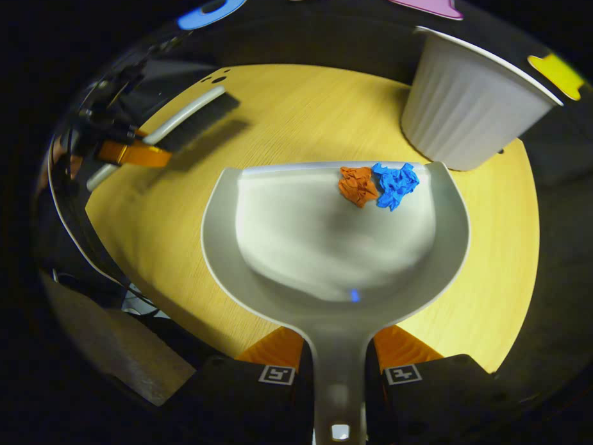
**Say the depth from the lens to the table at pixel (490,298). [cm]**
Close to 17.9 cm.

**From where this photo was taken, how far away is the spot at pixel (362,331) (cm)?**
It's about 10.0 cm away.

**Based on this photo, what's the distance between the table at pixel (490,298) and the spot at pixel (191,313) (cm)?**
45.3 cm or so.

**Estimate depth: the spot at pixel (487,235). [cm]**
I'd say 21.5 cm.

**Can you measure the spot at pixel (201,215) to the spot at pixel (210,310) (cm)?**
Straight line: 16.3 cm.

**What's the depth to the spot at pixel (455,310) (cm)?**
Roughly 19.1 cm from the viewpoint.

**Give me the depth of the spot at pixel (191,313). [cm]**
The spot at pixel (191,313) sits about 25.4 cm away.

